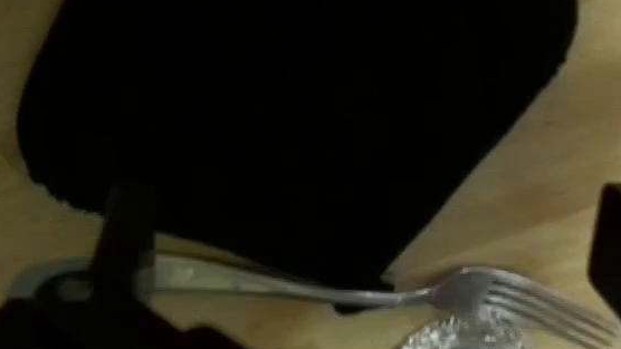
What is the depth value of the fork at <299, 289>?
That's 0.336 m.
What is the depth value of the point at <525, 223>?
That's 0.337 m.
What is the depth value of the point at <55, 216>?
That's 0.308 m.
What is the depth value of the point at <219, 299>?
That's 0.346 m.
What is the depth value of the point at <552, 158>?
That's 0.315 m.
What is the depth value of the point at <334, 301>?
That's 0.342 m.
